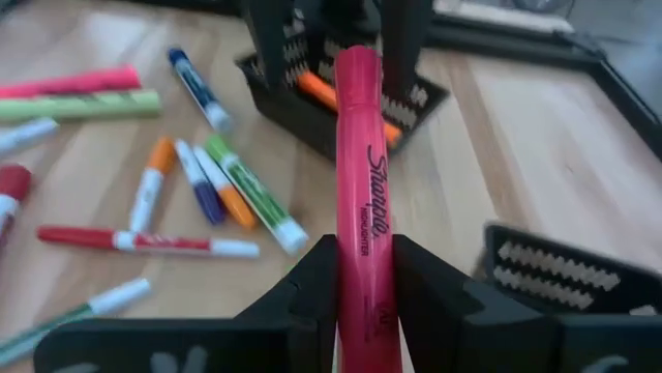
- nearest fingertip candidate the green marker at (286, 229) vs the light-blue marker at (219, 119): The green marker.
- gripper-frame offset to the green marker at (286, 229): Left by 4.2 cm, then down by 4.9 cm, then forward by 10.7 cm.
